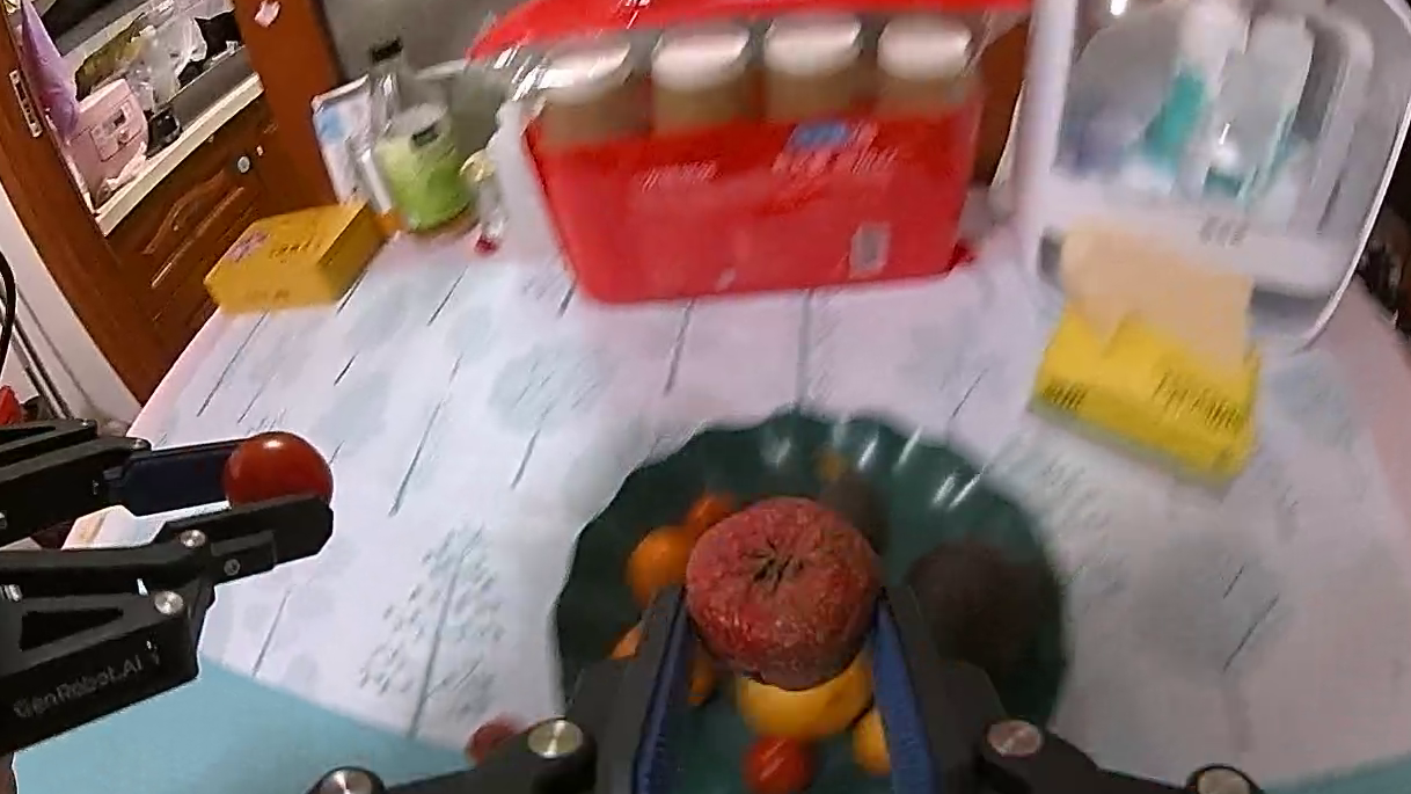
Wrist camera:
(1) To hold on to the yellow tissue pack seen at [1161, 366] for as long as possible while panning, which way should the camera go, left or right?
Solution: right
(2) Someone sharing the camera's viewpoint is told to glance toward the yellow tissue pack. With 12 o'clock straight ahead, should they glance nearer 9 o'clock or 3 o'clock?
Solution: 3 o'clock
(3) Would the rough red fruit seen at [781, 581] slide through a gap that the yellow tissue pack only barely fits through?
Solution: yes
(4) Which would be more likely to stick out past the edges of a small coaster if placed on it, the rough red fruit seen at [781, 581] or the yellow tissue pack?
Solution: the yellow tissue pack
